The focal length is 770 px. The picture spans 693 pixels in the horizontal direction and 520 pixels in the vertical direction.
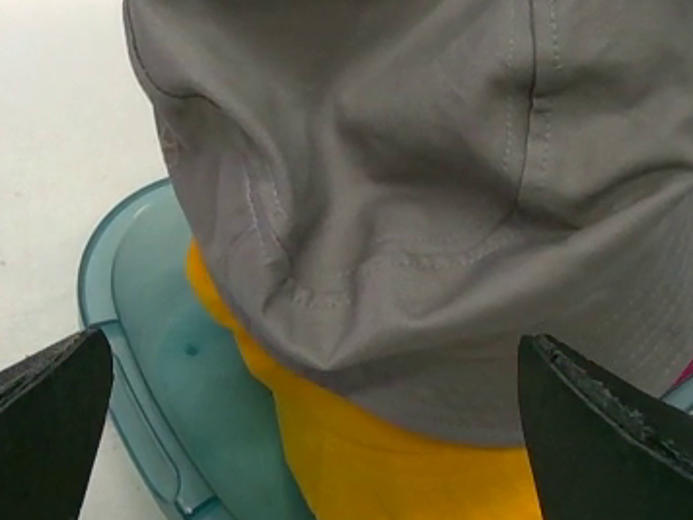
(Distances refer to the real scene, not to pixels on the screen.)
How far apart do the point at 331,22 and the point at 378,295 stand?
0.268 feet

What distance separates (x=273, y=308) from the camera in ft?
0.750

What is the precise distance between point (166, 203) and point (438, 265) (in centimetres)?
23.3

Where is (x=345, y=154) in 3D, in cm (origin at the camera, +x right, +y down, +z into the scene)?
(0.0, -3.2, 23.3)

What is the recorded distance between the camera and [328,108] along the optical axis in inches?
9.23

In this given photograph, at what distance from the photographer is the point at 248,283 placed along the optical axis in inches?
9.02

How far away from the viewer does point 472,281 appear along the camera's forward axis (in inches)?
8.40

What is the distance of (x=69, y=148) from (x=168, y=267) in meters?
0.163

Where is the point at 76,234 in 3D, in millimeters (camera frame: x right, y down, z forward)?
(-172, -16, 486)

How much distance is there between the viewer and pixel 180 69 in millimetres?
212

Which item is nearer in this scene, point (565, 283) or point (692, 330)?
point (565, 283)

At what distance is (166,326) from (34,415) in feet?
1.135

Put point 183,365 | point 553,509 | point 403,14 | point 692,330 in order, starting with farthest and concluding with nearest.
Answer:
point 183,365 → point 692,330 → point 403,14 → point 553,509

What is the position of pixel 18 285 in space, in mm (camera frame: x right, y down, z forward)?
(-195, 15, 454)

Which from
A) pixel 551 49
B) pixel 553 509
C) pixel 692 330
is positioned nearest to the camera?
pixel 553 509

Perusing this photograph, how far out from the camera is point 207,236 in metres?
0.244

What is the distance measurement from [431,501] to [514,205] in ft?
0.447

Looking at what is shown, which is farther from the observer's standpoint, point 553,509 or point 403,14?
point 403,14

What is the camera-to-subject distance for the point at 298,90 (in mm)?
233

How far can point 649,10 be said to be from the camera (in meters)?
0.200

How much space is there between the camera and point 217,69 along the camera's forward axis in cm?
21.7

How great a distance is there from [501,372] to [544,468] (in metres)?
0.103

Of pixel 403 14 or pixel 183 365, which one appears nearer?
pixel 403 14
